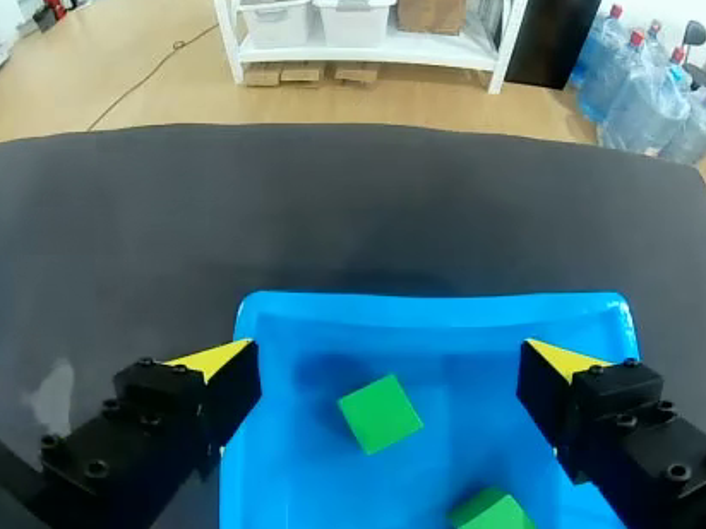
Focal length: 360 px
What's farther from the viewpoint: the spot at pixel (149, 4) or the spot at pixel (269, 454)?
the spot at pixel (149, 4)
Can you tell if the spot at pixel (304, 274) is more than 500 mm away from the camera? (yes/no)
no
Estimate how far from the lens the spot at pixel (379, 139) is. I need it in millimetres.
269 mm
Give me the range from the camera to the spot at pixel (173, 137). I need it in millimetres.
282 mm
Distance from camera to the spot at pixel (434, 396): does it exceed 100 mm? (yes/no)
yes
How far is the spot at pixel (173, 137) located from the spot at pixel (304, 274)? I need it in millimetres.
184 mm
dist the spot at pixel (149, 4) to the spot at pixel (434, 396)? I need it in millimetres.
3200 mm
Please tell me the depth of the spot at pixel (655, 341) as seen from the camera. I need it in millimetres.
189 mm
